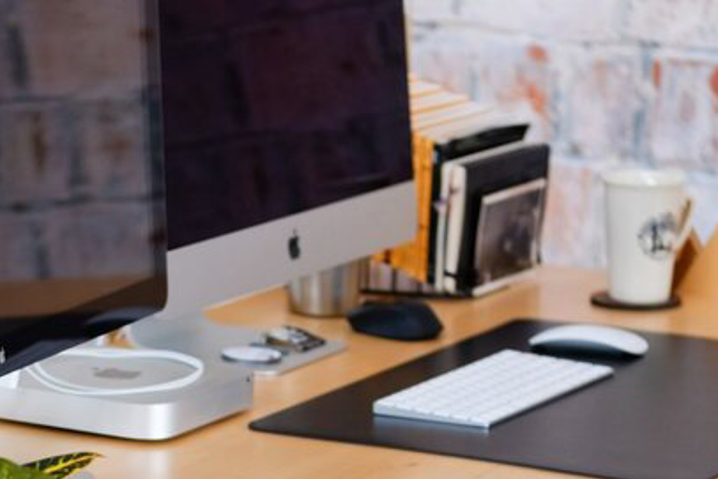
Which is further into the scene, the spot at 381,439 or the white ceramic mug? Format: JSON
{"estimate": "white ceramic mug"}
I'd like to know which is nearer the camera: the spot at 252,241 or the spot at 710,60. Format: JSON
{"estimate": "spot at 252,241"}
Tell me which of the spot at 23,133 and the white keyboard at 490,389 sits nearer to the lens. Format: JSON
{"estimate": "spot at 23,133"}
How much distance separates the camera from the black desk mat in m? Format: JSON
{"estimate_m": 2.84}
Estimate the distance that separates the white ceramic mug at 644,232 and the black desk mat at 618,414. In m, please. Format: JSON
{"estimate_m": 0.45}
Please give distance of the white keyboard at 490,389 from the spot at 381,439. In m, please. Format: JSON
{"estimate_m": 0.16}
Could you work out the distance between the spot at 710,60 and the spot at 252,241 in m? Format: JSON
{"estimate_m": 1.01}
